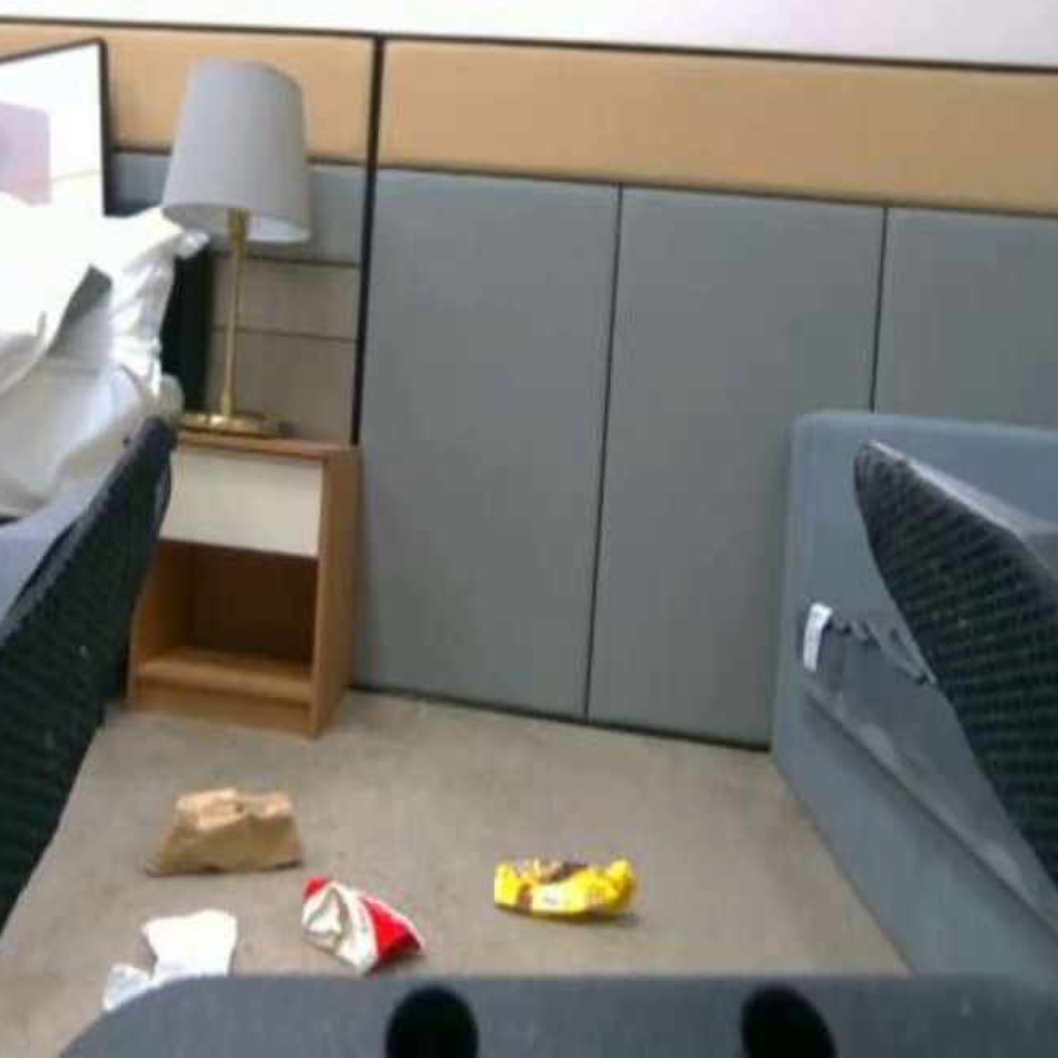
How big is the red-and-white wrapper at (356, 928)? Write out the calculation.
Physical span ≈ 13.4 cm
Edge pixels: (304, 895), (398, 954)
Span in pixels = sqrt((398 - 304)^2 + (954 - 895)^2) = 111 px
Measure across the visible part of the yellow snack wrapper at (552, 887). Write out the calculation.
Physical span ≈ 19.0 cm
Edge pixels: (494, 887), (634, 889)
Span in pixels = sqrt((634 - 494)^2 + (889 - 887)^2) = 140 px
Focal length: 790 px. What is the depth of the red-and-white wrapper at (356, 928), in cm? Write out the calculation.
Depth = focal length * physical span / span in pixels = 790 * 13.4 / 111 = 95.4 cm
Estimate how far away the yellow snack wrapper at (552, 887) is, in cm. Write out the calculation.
Depth = focal length * physical span / span in pixels = 790 * 19.0 / 140 = 107.2 cm
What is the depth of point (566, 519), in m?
1.808
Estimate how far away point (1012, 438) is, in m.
1.496
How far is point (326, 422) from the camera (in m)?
1.842
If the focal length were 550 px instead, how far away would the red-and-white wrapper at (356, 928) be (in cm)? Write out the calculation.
Depth = focal length * physical span / span in pixels = 550 * 13.4 / 111 = 66.4 cm
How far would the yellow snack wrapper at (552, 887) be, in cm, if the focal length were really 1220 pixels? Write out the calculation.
Depth = focal length * physical span / span in pixels = 1220 * 19.0 / 140 = 165.6 cm
